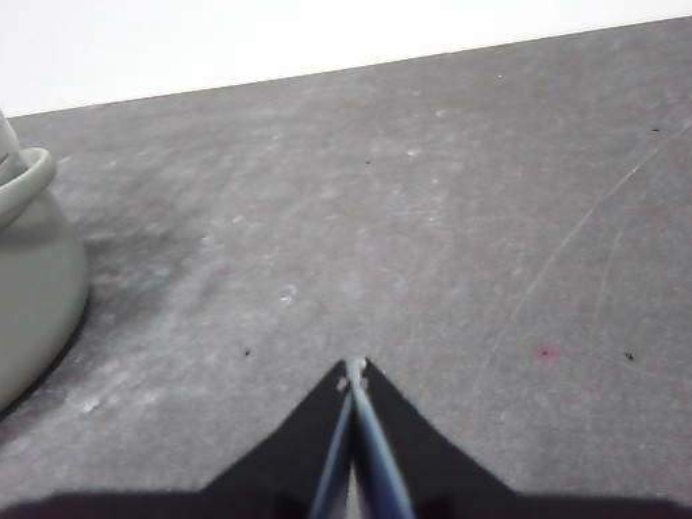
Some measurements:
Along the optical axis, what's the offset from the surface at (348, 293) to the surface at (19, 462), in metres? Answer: -0.059
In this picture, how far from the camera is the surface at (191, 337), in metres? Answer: 0.366
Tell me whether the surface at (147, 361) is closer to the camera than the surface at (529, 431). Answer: No.
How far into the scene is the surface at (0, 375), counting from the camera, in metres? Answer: 0.313
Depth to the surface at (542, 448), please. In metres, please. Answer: 0.250
